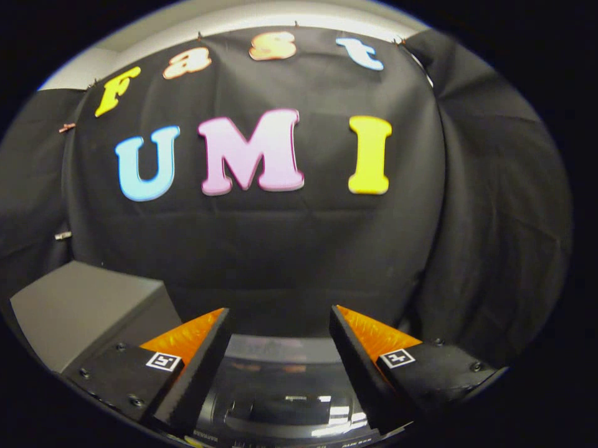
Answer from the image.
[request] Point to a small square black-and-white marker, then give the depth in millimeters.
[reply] (x=163, y=361), 52 millimetres
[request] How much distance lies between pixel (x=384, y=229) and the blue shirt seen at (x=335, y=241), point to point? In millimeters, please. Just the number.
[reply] Not in this picture.
